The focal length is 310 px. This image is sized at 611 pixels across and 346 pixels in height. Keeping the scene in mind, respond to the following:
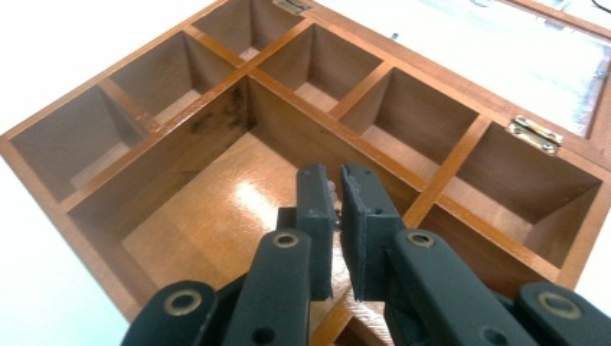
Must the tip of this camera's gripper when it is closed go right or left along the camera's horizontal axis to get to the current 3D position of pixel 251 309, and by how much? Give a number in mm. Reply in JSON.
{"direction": "left", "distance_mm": 18}

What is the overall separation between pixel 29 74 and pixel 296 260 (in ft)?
1.043

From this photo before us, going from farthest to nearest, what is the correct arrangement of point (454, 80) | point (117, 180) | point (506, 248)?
point (454, 80) → point (117, 180) → point (506, 248)

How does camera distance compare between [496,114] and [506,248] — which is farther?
[496,114]

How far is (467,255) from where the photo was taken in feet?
0.506

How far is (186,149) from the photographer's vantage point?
0.186 metres

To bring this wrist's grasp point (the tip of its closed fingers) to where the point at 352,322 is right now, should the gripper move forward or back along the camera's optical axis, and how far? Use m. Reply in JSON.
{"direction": "forward", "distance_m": 0.020}

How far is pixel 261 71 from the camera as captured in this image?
18.6 cm

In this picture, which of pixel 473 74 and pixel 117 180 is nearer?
pixel 117 180

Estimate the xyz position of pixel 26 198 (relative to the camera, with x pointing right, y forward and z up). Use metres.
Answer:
(-0.185, 0.207, -0.017)

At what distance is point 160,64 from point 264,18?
85 millimetres

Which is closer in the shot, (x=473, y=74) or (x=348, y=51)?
(x=348, y=51)

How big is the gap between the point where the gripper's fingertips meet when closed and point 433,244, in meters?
0.048

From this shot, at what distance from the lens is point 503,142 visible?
0.558ft

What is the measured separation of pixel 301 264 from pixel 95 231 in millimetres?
146

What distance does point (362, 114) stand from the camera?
0.195 meters

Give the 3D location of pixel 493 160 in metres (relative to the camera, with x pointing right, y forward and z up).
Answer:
(0.110, 0.182, 0.007)

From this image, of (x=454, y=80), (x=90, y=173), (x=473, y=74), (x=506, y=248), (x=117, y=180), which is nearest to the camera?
(x=506, y=248)

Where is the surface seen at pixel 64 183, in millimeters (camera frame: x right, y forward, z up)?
(-147, 189, -7)

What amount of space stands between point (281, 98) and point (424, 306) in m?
0.143

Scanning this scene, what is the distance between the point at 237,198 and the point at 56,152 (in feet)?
0.369

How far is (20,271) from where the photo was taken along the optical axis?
0.605ft

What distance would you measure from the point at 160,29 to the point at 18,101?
0.418ft

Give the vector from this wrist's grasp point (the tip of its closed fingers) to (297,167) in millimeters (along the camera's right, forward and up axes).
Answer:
(-14, 98, 10)

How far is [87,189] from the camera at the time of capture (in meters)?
0.152

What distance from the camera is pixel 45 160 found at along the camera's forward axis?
0.187 metres

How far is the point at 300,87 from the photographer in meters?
0.244
